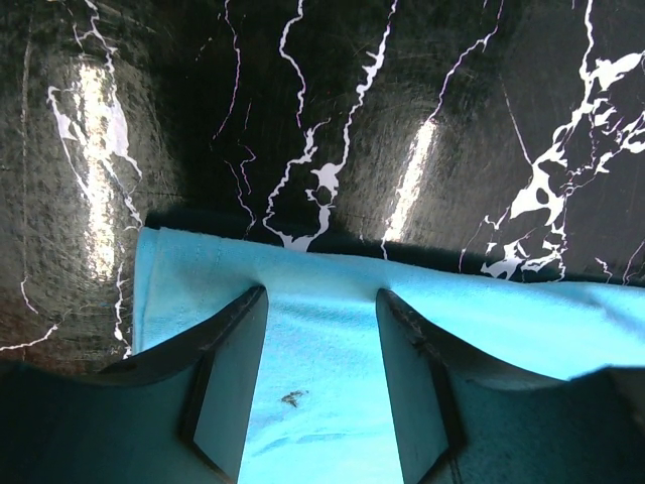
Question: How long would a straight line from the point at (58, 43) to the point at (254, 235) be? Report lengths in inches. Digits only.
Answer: 2.9

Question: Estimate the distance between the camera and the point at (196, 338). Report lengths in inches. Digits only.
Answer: 3.6

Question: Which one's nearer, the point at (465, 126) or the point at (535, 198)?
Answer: point at (465, 126)

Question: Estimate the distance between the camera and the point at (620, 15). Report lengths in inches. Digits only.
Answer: 5.1

